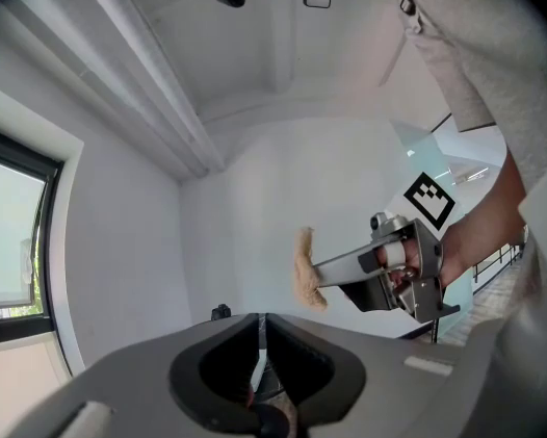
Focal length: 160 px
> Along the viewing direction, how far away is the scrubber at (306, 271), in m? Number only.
0.149
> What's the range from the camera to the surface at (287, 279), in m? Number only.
1.207
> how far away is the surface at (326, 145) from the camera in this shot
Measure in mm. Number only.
1472
